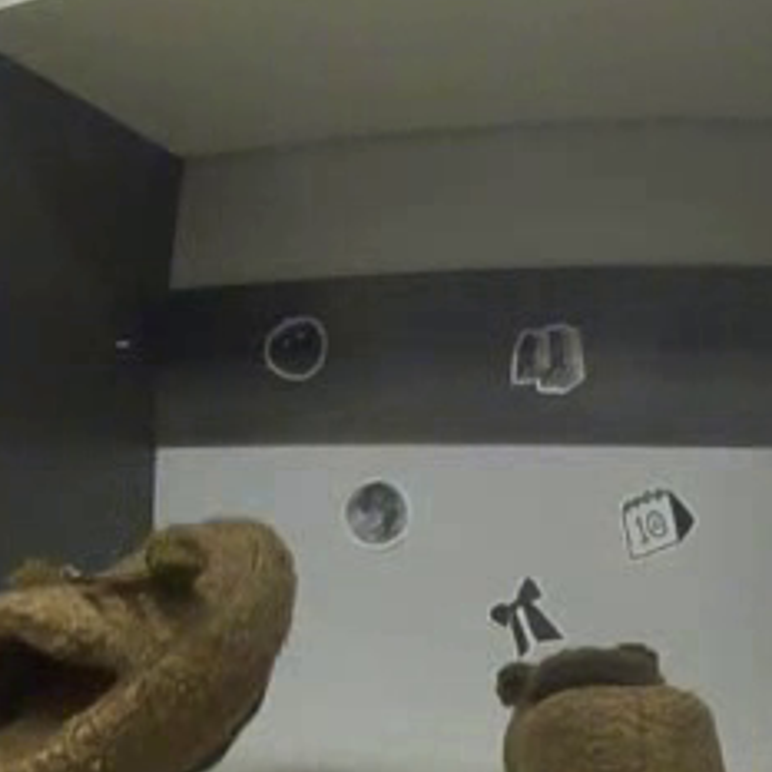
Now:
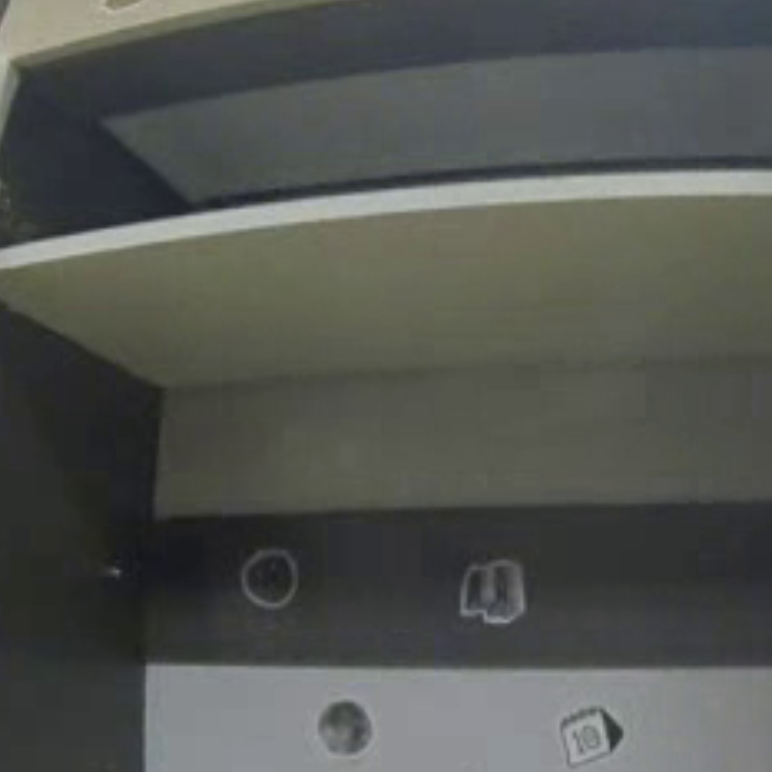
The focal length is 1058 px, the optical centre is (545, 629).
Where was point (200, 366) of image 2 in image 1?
[223, 128]
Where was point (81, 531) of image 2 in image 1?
[83, 297]
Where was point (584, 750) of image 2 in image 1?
[649, 538]
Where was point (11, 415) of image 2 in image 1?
[4, 165]
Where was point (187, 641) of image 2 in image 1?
[202, 420]
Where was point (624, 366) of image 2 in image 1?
[698, 125]
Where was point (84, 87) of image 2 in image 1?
out of view
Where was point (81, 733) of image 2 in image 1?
[78, 519]
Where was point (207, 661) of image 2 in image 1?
[225, 441]
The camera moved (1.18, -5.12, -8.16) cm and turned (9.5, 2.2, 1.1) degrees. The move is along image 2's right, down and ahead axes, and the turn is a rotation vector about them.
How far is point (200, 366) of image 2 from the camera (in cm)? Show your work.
Same point in image 1: (223, 128)
Lens distortion: too large to triangulate
Depth ≈ 75.8 cm
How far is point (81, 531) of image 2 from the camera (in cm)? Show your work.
Same point in image 1: (83, 297)
Lens distortion: too large to triangulate
Depth ≈ 70.8 cm
